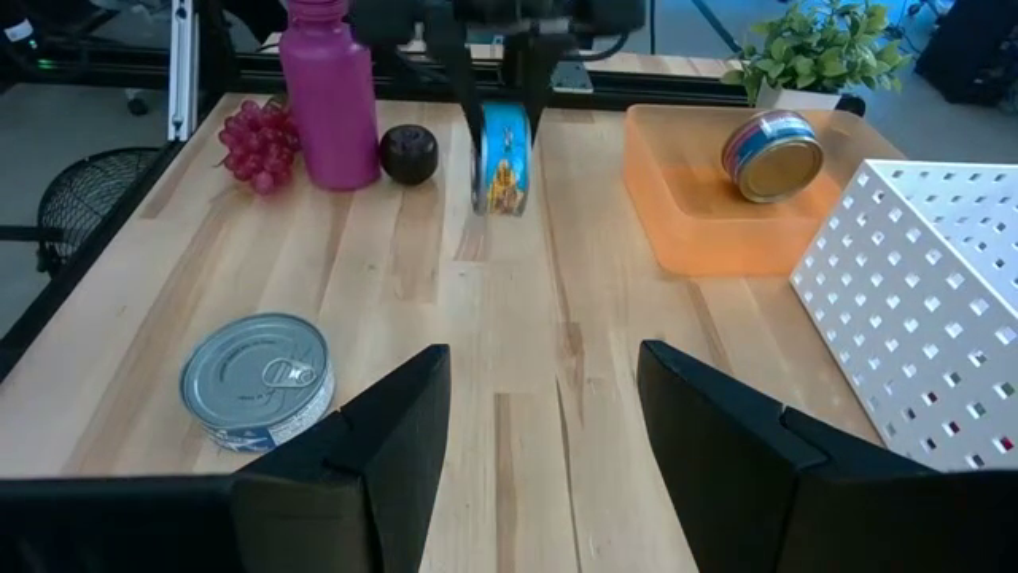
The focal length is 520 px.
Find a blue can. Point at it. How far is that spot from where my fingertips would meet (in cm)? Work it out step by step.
Where the fingertips would meet: pixel (556, 369), depth: about 10.9 cm
Blue can: pixel (508, 156), depth: about 35.1 cm
Ahead = object depth - fingertip depth = 35.1 - 10.9 = 24.2 cm
Right of the fingertips: about -0.9 cm
Down from the fingertips: about -10.3 cm
Total distance = sqrt(ahead^2 + right^2 + down^2) = sqrt(24.2^2 + (-0.9)^2 + (-10.3)^2) = 26.3 cm
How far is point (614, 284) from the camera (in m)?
0.432
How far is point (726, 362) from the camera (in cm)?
38.2
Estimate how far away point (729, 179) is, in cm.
55.7
